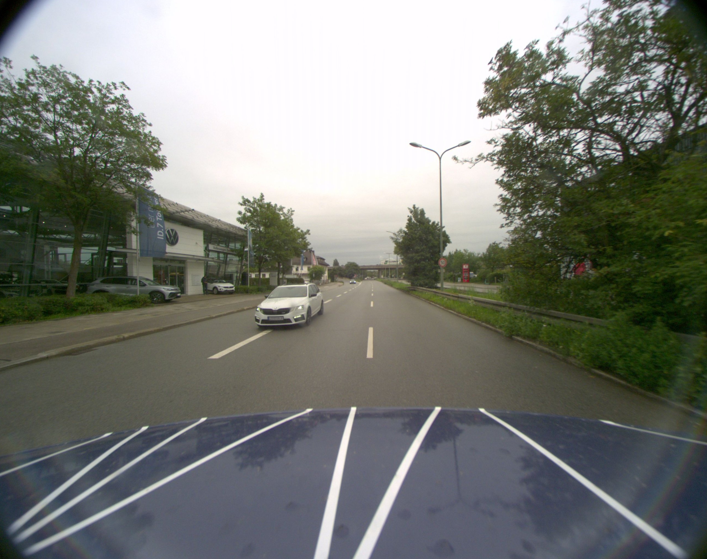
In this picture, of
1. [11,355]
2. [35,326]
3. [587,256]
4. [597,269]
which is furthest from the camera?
[35,326]

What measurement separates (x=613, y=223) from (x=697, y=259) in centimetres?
91

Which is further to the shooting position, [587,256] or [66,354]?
[66,354]

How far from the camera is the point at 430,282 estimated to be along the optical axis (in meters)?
21.1

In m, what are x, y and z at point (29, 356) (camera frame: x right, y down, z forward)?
(-7.74, 1.84, 5.99)

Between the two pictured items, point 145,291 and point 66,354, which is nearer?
point 66,354

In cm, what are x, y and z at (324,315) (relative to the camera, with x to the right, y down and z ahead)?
(-136, 171, 1163)

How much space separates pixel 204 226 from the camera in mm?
24558

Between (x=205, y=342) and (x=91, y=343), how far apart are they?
3.23 meters

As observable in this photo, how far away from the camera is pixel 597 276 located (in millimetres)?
4506

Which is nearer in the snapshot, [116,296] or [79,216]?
[79,216]

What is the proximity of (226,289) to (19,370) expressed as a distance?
1897cm

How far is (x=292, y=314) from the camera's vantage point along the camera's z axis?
8.13m

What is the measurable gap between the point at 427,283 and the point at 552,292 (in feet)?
46.2

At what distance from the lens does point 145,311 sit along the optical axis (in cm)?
1325

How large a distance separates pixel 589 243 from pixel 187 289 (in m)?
25.8

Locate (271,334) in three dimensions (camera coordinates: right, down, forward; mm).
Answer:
(-2655, 1770, 8064)

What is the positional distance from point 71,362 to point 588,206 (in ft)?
38.2

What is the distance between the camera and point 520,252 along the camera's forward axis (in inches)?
236

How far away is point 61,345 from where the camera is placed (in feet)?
22.5

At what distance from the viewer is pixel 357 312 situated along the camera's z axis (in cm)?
1220

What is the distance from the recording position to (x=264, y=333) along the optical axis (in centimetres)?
828

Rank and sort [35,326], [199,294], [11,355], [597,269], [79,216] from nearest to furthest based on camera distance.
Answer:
[597,269], [11,355], [35,326], [79,216], [199,294]
